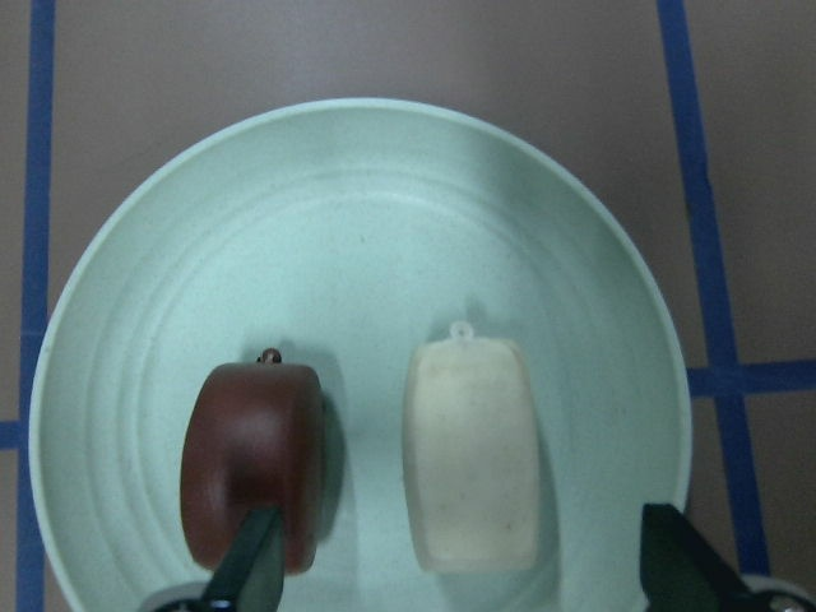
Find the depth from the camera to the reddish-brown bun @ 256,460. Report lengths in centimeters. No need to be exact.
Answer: 16 cm
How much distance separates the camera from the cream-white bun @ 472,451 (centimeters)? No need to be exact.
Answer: 16 cm
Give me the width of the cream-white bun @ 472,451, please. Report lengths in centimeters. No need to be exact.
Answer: 4 cm
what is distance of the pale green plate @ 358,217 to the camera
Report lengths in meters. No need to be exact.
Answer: 0.21 m
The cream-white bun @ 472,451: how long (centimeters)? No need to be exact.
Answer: 8 cm
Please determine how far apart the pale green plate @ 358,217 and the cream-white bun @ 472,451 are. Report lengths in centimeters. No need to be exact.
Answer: 9 cm
